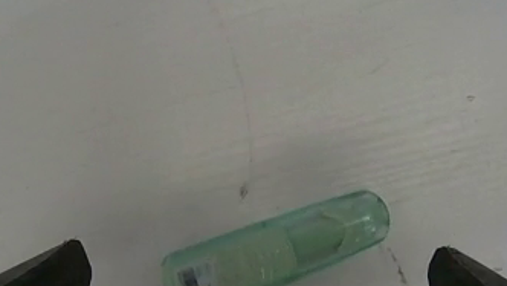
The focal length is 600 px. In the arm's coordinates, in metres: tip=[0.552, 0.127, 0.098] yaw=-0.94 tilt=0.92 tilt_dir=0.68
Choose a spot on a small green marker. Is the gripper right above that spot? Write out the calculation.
Small green marker: at (229, 269)
Going straight down, the gripper lands at: (277, 248)
Gap right in the picture ≈ -0.017 m
Gap up in the picture ≈ -0.008 m
Picture right, in the arm's axes = (cos(yaw), sin(yaw)) = (cos(-0.94), sin(-0.94)) = (0.590, -0.808)
Picture up, in the arm's axes = (-sin(yaw), cos(yaw)) = (0.808, 0.590)
Move = gap right × picture right + gap up × picture up = -0.017 × (0.590, -0.808) + (-0.008) × (0.808, 0.590) = (-0.016, 0.009) m
Goal = tip + move = (0.552, 0.127) + (-0.016, 0.009) = (0.536, 0.136) m
Length of the move = √((-0.016)² + 0.009²) = 0.018 m
Lined up (within 0.02 m)? 0.018 < 0.02, so yes
